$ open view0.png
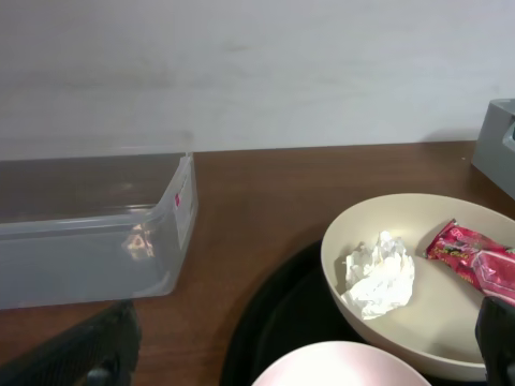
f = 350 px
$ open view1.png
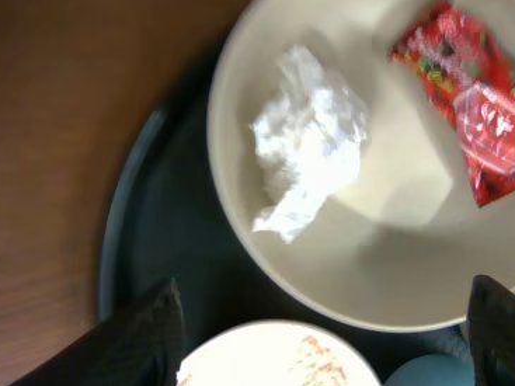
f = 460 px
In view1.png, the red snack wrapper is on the right.
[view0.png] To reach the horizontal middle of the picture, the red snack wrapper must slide left.
